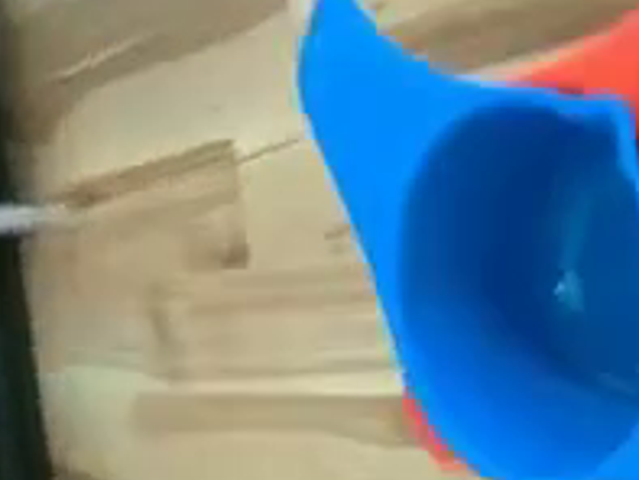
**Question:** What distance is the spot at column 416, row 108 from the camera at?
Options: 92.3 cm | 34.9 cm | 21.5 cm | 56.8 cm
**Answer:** 21.5 cm

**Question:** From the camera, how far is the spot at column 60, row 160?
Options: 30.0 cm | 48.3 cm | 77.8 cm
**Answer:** 48.3 cm

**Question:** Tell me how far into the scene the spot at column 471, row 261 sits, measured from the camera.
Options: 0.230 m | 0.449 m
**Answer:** 0.230 m

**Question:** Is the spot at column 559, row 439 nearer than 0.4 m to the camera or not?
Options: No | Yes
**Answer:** Yes

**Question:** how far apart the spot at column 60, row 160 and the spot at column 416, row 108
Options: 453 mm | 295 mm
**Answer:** 295 mm

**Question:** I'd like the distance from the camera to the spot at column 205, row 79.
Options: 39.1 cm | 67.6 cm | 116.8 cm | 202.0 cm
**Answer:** 39.1 cm

